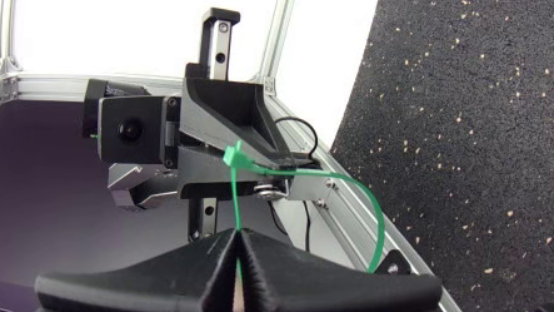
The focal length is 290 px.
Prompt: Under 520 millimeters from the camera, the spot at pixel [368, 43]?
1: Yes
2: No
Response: 1

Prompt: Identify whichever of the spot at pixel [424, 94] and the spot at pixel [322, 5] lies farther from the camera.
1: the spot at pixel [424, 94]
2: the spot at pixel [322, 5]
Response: 2

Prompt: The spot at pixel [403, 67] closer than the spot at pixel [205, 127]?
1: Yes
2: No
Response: 2

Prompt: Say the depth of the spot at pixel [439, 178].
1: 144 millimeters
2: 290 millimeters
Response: 2

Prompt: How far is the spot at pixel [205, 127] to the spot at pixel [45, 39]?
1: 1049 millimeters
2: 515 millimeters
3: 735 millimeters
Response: 3

